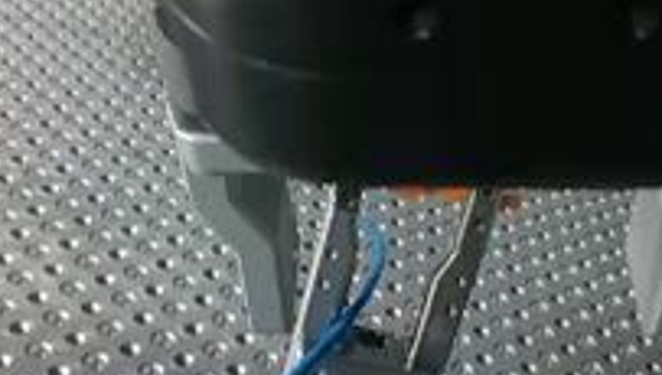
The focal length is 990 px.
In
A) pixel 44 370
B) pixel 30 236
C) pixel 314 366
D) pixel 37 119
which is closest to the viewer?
pixel 314 366

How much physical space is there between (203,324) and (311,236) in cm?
9.2

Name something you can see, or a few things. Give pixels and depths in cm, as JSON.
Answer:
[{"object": "metal clip", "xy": [392, 357], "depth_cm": 19.7}]

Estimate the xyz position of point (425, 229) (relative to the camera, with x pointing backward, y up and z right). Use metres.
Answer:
(-0.498, -0.021, 0.048)

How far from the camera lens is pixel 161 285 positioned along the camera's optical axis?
41.3 centimetres

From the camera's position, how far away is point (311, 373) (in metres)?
0.194

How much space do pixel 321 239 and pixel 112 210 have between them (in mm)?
286

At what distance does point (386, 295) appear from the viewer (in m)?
0.440

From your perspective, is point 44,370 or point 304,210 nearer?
point 44,370

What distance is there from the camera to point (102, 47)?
611 millimetres

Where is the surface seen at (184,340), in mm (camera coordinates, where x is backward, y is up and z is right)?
(-384, -59, -57)

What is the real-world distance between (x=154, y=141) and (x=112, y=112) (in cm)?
3.6

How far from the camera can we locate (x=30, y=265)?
407mm

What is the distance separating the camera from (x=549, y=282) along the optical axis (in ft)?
1.569

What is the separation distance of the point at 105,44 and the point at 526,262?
0.291 metres

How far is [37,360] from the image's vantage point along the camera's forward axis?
35.8cm

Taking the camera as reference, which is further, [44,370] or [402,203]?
[402,203]

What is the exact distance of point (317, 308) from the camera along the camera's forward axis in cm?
19.2
